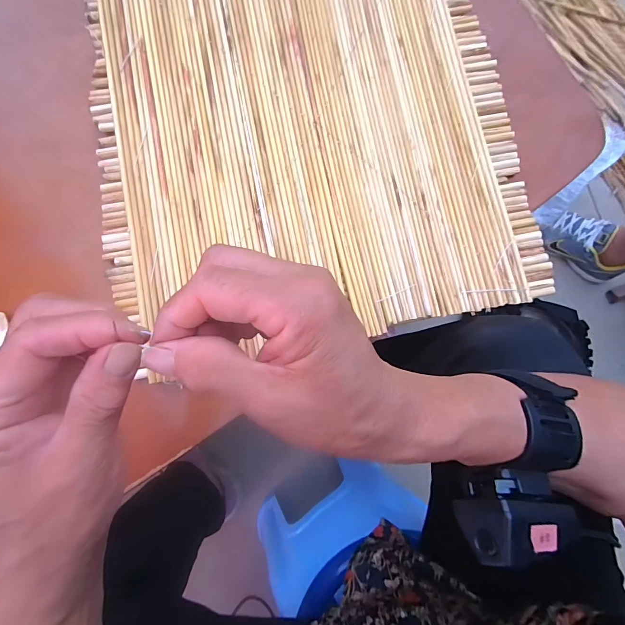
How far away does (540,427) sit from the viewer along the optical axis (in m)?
0.20

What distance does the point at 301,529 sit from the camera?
1.927ft

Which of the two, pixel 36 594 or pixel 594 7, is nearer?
pixel 36 594

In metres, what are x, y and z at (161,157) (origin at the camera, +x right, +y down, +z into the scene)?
(-0.170, -0.174, 0.356)

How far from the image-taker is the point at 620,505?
9.06 inches

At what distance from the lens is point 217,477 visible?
0.65m

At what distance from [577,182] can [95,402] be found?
88.8 cm

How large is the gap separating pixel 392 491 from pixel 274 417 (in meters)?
0.54

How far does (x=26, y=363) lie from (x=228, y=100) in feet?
1.17

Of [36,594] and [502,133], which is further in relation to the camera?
[502,133]

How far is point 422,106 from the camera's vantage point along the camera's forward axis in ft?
1.31

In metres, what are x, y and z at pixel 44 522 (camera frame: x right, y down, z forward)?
(-0.111, 0.085, 0.142)

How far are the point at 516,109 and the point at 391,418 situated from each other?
1.539 feet

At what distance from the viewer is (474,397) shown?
0.626ft

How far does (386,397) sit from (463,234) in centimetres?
30.0

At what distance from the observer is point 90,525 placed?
5.98 inches

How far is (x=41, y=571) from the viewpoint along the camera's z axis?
150 mm

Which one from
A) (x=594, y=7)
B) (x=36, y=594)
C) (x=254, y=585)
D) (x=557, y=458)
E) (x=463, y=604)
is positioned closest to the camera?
(x=36, y=594)

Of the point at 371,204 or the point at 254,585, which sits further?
the point at 254,585

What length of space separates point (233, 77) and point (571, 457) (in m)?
0.45

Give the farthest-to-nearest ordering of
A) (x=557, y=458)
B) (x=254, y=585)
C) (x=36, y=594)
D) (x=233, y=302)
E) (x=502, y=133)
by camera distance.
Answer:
(x=254, y=585) > (x=502, y=133) > (x=557, y=458) > (x=36, y=594) > (x=233, y=302)

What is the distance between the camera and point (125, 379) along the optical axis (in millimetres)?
151

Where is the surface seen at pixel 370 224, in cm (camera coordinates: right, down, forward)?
(6.2, -10.0, 38.3)
